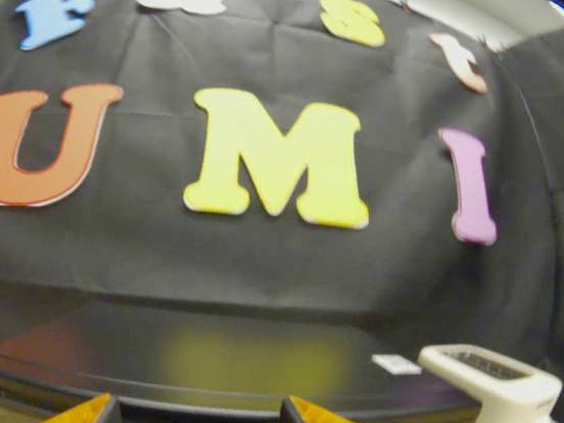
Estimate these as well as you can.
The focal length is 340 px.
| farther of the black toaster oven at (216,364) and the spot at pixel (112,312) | the spot at pixel (112,312) |
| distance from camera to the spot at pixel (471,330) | 663 mm |
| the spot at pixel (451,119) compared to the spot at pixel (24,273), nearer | the spot at pixel (24,273) |
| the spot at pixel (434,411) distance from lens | 146 mm |
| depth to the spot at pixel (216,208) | 549 mm |
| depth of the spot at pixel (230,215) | 554 mm |
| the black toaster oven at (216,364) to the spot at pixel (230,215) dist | 384 mm |
